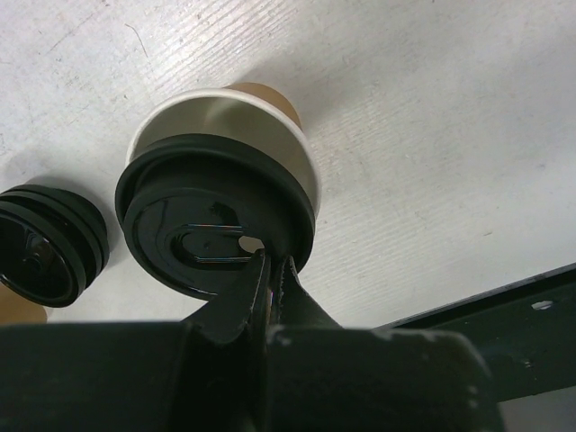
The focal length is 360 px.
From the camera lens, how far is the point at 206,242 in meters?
0.152

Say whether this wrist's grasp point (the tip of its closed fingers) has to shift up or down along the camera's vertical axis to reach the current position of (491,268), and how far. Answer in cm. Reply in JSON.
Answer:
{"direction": "down", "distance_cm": 2.1}

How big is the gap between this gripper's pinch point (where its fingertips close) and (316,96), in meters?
0.121

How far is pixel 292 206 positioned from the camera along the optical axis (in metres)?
0.140

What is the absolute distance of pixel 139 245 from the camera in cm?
15.4

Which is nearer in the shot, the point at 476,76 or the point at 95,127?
the point at 476,76

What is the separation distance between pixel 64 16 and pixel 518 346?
0.434m

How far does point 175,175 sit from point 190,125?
0.044 metres

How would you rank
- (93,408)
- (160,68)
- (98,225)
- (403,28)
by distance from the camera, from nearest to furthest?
(93,408) → (403,28) → (160,68) → (98,225)

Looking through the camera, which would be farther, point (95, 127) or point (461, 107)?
point (95, 127)

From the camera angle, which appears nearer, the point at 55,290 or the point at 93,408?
the point at 93,408

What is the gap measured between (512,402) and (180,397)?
447 millimetres

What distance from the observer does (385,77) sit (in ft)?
0.698

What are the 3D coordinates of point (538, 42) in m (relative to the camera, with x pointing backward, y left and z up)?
(-0.197, -0.142, 0.100)

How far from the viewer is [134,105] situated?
0.767 feet

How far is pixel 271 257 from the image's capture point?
139 mm

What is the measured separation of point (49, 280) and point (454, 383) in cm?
31.2

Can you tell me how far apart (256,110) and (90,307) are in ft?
0.929

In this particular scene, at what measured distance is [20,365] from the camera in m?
0.031

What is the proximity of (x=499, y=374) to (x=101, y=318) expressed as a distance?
39.6 cm

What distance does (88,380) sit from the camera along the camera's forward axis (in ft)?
0.100

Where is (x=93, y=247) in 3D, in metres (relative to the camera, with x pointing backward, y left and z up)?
(-0.257, 0.141, -0.020)

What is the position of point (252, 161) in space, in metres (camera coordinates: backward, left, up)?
(-0.128, 0.012, 0.021)

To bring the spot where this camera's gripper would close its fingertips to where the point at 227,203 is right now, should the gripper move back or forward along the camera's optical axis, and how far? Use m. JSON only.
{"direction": "back", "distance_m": 0.020}

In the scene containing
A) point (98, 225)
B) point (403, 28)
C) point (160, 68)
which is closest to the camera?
point (403, 28)

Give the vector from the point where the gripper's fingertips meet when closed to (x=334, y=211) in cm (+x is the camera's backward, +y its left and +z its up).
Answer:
(-11.4, -4.1, 2.4)

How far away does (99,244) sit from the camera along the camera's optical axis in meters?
0.265
